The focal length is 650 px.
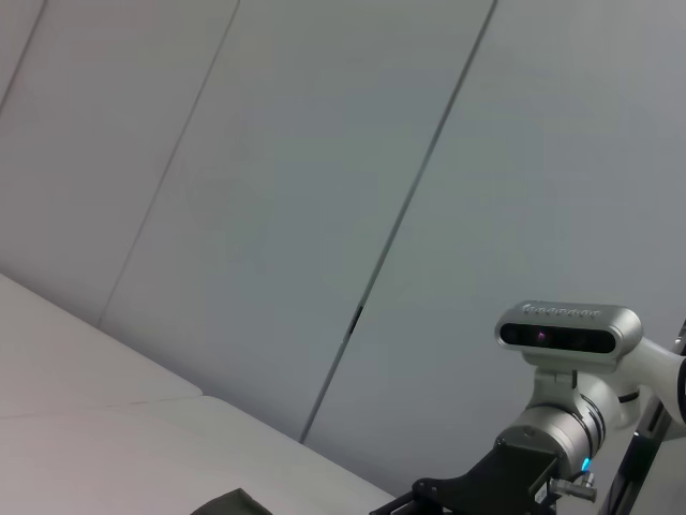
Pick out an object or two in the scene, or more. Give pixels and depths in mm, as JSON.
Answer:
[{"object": "pale grey panelled wall", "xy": [323, 161], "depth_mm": 968}]

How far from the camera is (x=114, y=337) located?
104.3cm

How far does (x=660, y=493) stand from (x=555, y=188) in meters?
1.419

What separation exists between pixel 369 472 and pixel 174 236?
1.525 feet

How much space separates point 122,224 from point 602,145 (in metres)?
0.727

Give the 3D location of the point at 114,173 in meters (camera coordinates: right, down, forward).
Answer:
(-0.364, -0.146, 1.078)

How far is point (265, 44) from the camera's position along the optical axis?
102.0cm

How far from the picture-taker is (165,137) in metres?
1.056

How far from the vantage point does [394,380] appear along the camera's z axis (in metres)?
0.897

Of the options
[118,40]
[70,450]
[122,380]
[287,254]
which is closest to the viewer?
[70,450]

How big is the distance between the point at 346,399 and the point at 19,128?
743mm

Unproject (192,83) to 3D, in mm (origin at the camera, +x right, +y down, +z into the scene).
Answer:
(-230, -287, 1053)

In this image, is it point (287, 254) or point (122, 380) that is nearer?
point (122, 380)

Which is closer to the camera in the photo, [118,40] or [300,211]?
[300,211]

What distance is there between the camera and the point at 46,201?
111.1 centimetres

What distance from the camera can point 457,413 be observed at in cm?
86.8

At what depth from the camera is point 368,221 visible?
36.86 inches

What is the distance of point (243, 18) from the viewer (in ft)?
3.404
